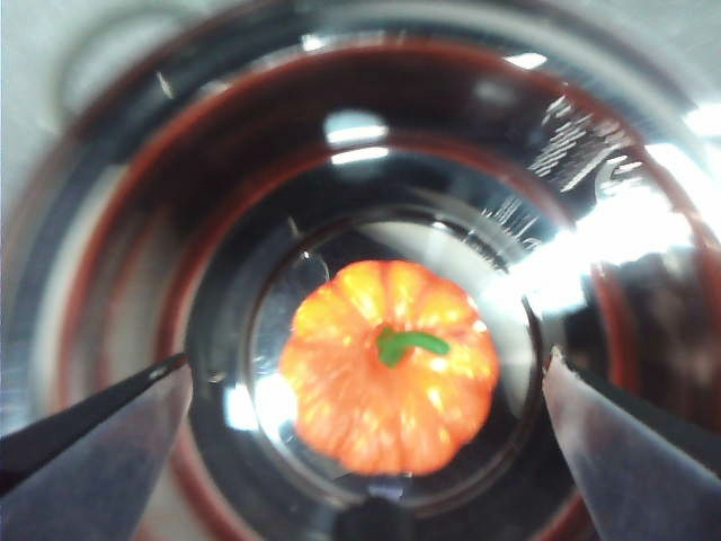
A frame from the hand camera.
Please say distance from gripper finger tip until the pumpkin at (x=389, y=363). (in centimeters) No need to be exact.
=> 3
